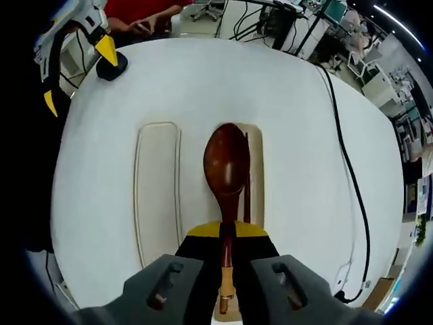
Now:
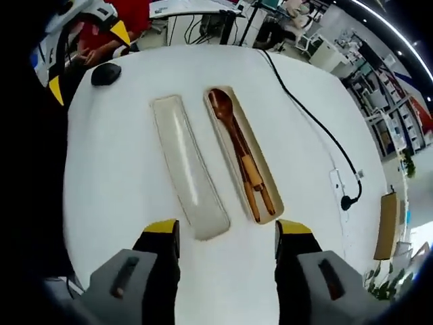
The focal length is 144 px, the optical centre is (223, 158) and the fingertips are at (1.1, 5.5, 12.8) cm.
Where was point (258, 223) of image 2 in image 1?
[220, 317]
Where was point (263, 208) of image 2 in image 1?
[234, 303]
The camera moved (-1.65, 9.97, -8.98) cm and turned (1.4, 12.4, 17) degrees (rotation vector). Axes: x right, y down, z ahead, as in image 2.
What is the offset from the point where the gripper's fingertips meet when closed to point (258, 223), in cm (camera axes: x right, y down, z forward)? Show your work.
In image 1: (220, 317)
Lens distortion: too large to triangulate
Estimated depth ≈ 18.0 cm
Right of the camera ≈ 4.7 cm
Down from the camera ≈ 8.9 cm
From the fingertips = (right, down, depth) − fingertips = (4.7, 8.9, 18.0) − (1.1, 5.5, 12.8) = (3.6, 3.4, 5.2) cm
Would closing now pinch that exact spot? no
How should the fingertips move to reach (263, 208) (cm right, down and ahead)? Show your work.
In image 1: (234, 303)
Lens distortion: too large to triangulate
Estimated depth ≈ 19.2 cm
Right of the camera ≈ 5.7 cm
Down from the camera ≈ 7.1 cm
From the fingertips = (right, down, depth) − fingertips = (5.7, 7.1, 19.2) − (1.1, 5.5, 12.8) = (4.6, 1.6, 6.4) cm
Would closing now pinch that exact spot? no
